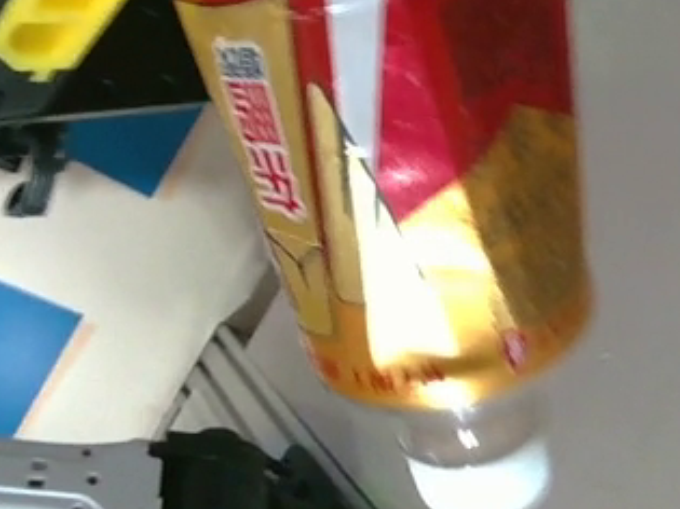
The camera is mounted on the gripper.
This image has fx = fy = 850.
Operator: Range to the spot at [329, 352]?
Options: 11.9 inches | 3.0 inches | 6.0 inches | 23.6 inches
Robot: 6.0 inches
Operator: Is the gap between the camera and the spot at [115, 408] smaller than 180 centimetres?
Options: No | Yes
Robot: Yes
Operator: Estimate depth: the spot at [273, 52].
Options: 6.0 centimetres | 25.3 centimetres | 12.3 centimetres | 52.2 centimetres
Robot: 12.3 centimetres
